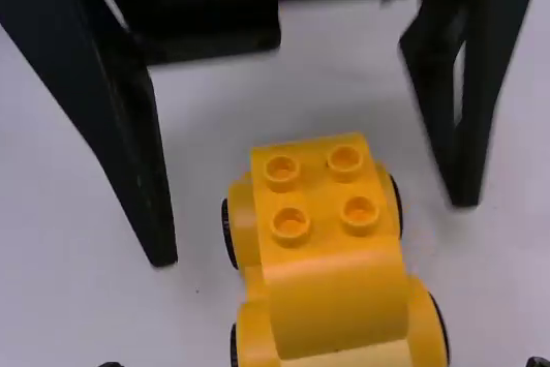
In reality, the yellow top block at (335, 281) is 32 mm wide.
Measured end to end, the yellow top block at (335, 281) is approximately 56 mm.
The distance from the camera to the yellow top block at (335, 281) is 91 mm.
